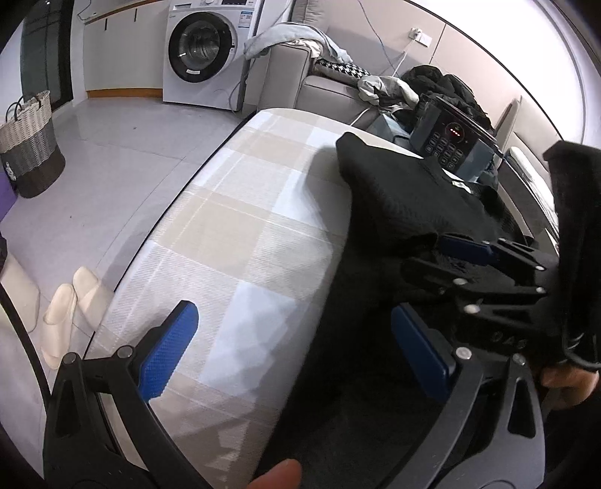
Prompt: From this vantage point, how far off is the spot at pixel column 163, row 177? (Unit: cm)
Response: Approx. 107.8 centimetres.

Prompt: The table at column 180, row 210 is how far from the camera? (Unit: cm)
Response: Approx. 19.0 centimetres.

